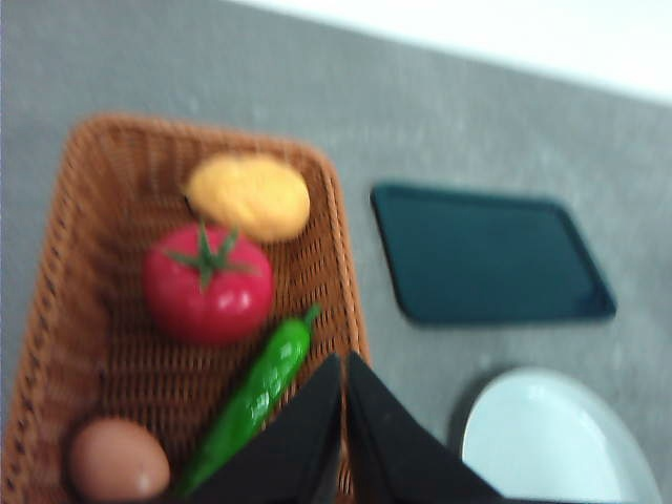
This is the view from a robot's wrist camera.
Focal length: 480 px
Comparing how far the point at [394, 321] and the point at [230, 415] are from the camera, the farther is the point at [394, 321].
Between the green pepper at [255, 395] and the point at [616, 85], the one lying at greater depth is the point at [616, 85].
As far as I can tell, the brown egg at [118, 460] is 250 millimetres from the camera.
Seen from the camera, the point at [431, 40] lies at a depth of 718 millimetres.
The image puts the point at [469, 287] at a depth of 469 millimetres.
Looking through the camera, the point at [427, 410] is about 385 millimetres away.
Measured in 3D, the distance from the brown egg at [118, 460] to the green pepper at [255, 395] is 83 millimetres.
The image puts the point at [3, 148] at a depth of 376 millimetres.
